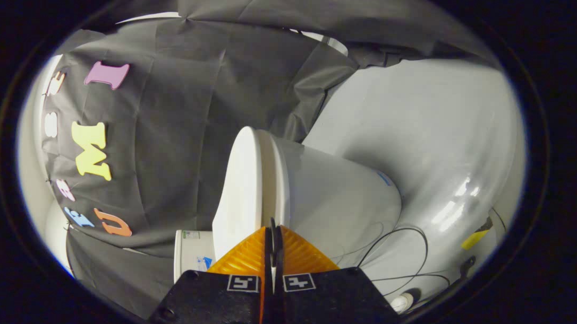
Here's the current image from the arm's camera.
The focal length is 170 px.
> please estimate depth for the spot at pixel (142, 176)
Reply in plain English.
Roughly 28.6 inches from the viewpoint.
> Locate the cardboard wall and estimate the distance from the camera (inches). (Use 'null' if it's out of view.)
null
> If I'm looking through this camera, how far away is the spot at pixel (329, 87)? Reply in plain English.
35.2 inches.
